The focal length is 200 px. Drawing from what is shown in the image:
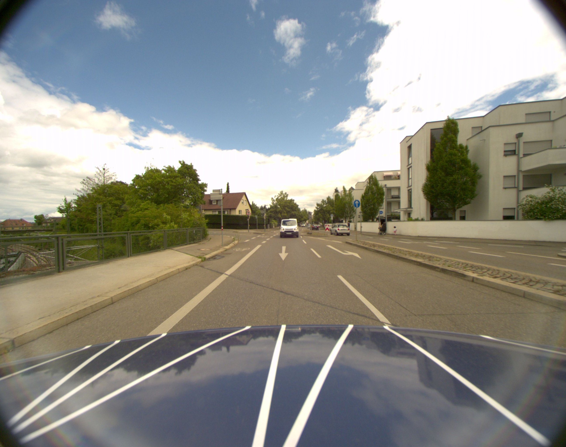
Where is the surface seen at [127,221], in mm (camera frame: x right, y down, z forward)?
(-18352, -525, 23308)

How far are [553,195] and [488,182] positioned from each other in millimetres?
4502

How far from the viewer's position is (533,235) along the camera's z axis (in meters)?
14.7

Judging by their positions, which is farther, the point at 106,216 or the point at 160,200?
the point at 106,216

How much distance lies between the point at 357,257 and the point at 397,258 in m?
1.71

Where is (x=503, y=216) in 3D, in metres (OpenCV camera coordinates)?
(22.98, -0.95, 20.82)

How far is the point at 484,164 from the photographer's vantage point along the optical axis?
18557 mm

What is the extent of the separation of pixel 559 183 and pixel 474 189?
19.0ft

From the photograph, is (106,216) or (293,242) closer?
(293,242)

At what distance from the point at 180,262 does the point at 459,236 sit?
2246 cm

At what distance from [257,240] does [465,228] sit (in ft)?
61.3

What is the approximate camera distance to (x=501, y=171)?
17.7 m

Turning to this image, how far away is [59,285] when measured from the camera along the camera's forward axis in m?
5.17

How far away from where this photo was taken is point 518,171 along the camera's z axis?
17.4 m

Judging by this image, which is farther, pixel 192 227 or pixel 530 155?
pixel 530 155

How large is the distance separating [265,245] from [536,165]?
22.7 metres

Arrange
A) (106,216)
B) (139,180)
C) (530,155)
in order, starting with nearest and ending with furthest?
(530,155)
(139,180)
(106,216)

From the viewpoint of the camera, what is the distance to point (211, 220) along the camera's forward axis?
41133mm

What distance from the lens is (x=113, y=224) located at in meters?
30.3

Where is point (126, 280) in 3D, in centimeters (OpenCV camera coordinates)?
(-449, 156, 567)

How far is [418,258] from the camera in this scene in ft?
25.4

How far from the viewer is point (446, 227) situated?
738 inches

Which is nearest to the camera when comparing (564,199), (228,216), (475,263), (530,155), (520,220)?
(475,263)
